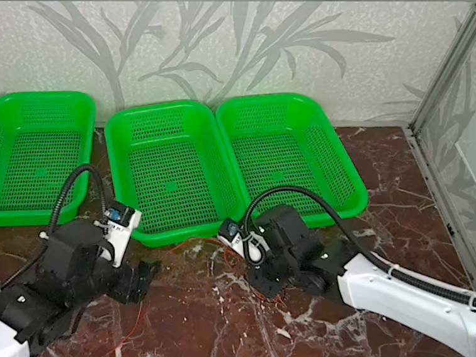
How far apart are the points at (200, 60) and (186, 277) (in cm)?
51.8
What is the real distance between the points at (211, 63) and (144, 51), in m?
0.166
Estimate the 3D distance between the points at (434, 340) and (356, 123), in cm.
83.3
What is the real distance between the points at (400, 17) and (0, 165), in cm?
100.0
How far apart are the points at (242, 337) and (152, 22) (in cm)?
69.6
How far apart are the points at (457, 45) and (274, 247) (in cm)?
74.8
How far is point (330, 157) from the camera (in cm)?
109.2
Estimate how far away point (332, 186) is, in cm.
107.9
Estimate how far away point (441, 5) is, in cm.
101.8
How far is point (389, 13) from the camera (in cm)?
104.1
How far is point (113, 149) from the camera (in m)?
1.067
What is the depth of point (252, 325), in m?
0.893
